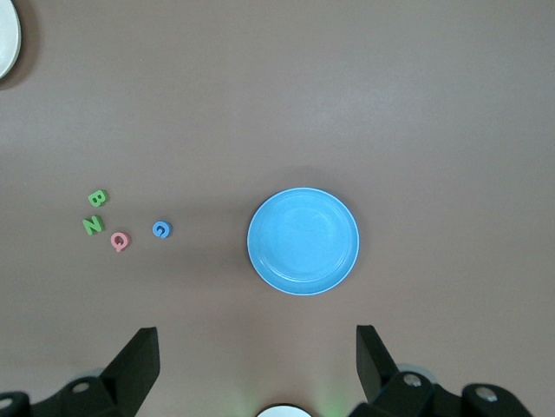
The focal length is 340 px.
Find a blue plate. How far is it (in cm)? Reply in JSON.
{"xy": [303, 232], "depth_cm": 61.2}
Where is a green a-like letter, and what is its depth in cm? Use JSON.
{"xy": [93, 225], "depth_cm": 63.1}
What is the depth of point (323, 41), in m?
0.556
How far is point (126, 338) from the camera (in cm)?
67.9
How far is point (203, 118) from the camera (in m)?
0.591
